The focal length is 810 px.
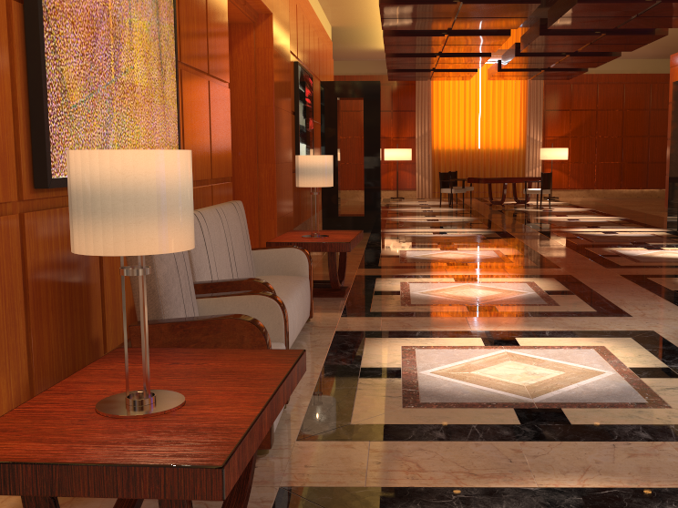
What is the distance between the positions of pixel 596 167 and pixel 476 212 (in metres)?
7.99

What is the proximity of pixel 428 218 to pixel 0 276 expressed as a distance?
13789mm

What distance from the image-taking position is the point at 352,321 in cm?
618

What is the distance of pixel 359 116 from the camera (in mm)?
24743

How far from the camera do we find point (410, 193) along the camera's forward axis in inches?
983

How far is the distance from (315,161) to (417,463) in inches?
165

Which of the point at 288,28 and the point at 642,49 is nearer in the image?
the point at 288,28

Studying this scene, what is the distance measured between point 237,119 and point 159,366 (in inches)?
238

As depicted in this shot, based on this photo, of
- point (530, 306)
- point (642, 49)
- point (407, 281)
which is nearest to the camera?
point (530, 306)

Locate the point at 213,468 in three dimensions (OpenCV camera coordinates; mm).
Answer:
(-290, 499, 1894)

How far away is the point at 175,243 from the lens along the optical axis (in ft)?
7.31

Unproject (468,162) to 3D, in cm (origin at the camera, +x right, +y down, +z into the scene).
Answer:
(398, -280, 2455)

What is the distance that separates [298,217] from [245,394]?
30.7 ft

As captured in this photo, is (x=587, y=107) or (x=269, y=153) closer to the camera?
(x=269, y=153)

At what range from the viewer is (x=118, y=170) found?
2.14m

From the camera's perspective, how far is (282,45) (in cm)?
911

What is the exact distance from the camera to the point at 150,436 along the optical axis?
83.1 inches

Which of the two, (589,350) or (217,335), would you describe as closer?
(217,335)

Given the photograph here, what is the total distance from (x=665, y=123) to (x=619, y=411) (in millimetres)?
22432

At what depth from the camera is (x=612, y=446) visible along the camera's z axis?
3429mm

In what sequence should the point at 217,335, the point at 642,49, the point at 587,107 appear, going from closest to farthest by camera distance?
the point at 217,335 → the point at 642,49 → the point at 587,107

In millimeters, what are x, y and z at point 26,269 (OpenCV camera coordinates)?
(-1214, 63, 3226)

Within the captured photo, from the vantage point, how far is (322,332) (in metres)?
5.81
